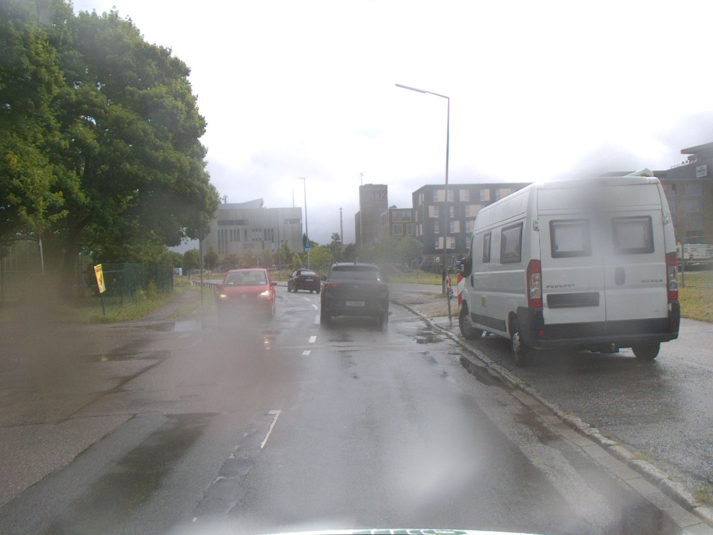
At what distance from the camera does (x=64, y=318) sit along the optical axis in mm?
21822

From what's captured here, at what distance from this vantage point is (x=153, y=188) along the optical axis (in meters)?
32.4

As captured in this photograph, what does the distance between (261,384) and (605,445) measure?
4600 mm

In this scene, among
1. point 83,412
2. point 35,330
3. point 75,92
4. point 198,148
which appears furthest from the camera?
point 198,148

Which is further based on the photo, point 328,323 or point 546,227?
point 328,323

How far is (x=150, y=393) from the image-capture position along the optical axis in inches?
349

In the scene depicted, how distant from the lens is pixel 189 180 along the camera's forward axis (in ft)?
110

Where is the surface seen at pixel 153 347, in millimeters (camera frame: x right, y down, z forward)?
(-4162, 1554, 14820)

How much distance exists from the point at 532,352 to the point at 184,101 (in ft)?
93.5

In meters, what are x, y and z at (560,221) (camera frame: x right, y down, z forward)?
(2.69, -0.58, 9.40)

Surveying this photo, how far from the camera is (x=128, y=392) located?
9.00 meters

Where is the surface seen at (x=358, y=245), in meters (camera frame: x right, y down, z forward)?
(0.06, -0.52, 17.87)

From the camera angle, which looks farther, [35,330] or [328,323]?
[35,330]

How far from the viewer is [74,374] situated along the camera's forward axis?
1087cm

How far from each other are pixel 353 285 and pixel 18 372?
8.09 m

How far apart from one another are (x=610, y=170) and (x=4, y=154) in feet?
74.4

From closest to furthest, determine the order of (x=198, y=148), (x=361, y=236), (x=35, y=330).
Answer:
1. (x=361, y=236)
2. (x=35, y=330)
3. (x=198, y=148)

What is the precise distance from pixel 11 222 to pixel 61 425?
32439 millimetres

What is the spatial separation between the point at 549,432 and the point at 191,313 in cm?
1737

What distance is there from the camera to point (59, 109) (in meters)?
31.1

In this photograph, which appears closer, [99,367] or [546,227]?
[546,227]

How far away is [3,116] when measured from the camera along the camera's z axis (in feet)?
94.4

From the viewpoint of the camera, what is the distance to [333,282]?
57.9 ft
